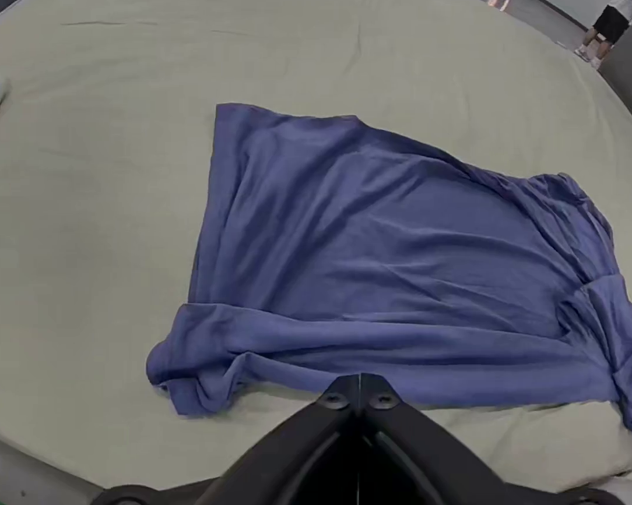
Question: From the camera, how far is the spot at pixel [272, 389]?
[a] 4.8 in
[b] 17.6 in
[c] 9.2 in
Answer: [c]

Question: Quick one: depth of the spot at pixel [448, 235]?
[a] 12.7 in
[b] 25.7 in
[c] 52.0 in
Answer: [a]

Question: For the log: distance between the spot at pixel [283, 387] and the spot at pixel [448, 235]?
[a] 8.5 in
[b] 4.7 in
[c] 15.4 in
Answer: [a]

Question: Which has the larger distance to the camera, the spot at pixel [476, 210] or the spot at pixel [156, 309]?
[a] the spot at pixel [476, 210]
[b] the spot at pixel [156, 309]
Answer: [a]

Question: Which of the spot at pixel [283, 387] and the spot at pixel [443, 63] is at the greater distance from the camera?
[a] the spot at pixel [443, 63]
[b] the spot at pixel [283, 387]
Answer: [a]

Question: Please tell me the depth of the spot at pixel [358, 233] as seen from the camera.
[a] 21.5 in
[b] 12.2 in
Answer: [b]

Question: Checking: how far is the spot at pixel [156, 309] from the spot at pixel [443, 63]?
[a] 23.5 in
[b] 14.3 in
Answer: [a]

